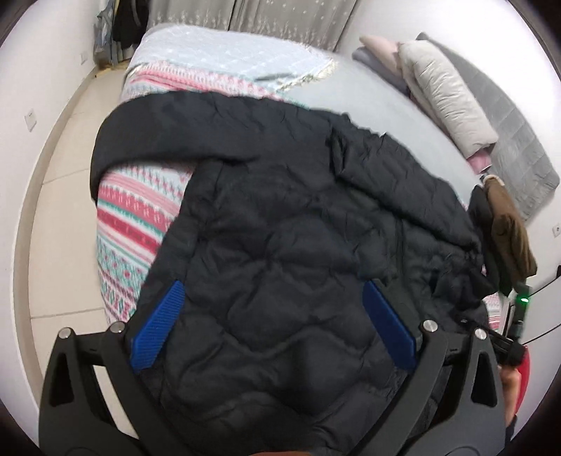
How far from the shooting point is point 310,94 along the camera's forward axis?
1.754 ft

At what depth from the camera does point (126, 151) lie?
21.3cm

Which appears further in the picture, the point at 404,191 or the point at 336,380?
the point at 404,191

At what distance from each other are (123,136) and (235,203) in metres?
0.20

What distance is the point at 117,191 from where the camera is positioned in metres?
0.20

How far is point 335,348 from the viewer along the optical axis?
0.475 feet

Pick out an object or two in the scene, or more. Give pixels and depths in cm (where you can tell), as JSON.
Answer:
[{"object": "folded brown garment", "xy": [508, 225]}, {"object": "patterned red-and-teal blanket", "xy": [133, 218], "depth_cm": 18.5}, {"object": "black quilted jacket", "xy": [281, 246], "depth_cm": 19.2}]

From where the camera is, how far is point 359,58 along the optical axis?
1279 mm

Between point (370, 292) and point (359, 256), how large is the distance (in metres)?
0.12

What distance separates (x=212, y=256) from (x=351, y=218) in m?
0.16

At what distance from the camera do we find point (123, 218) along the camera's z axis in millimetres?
183

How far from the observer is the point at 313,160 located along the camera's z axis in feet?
0.93

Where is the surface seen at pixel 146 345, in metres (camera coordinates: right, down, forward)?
(-0.050, 0.049, 0.065)

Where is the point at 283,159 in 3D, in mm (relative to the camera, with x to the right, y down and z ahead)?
(13, -79, 264)

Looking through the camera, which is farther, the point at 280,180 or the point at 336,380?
the point at 280,180

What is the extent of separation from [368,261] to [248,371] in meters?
0.16

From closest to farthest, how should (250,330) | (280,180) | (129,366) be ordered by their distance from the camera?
(129,366) → (250,330) → (280,180)

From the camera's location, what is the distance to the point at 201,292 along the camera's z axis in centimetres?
15.3
